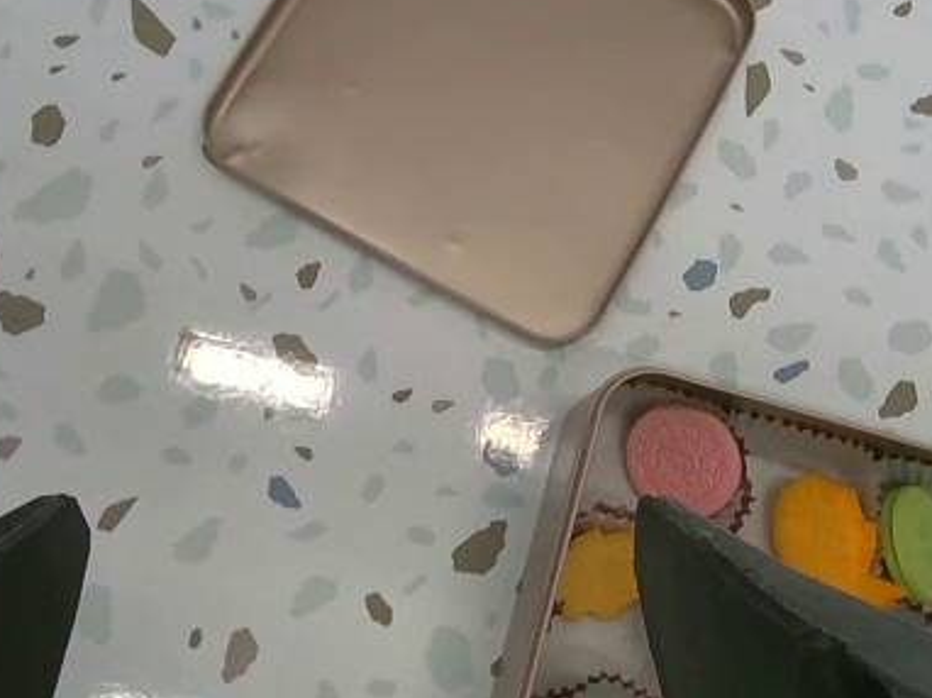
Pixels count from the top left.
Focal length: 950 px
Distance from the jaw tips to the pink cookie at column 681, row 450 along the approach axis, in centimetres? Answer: Roughly 12.9 cm ahead of the tips.
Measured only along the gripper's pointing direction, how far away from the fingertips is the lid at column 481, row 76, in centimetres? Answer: Something like 28.2 cm.
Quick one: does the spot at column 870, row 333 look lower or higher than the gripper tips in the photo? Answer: In the photo, the spot at column 870, row 333 appears higher than the gripper tips.
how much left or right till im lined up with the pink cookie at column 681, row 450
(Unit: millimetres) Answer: Estimate: 111 mm to the right.
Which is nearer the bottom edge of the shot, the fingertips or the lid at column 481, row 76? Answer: The fingertips are closer to the bottom edge than the lid at column 481, row 76.
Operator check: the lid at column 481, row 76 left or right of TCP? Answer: Right, that's it.
